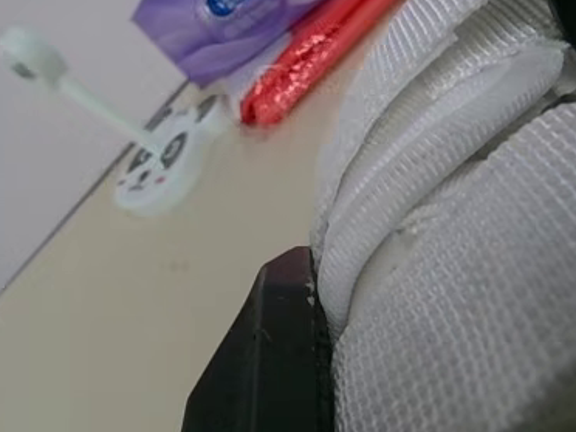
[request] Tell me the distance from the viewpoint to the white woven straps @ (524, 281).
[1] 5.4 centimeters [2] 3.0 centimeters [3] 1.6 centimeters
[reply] [1] 5.4 centimeters
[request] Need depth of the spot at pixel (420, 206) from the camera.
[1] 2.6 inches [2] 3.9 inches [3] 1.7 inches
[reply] [1] 2.6 inches
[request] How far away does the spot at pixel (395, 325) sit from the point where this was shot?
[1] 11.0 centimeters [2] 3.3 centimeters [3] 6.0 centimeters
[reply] [3] 6.0 centimeters
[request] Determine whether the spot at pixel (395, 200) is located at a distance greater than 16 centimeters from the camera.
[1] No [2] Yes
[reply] [1] No
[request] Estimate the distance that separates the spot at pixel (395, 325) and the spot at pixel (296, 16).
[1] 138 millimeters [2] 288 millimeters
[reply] [2] 288 millimeters
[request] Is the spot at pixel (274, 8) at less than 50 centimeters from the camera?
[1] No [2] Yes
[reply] [2] Yes
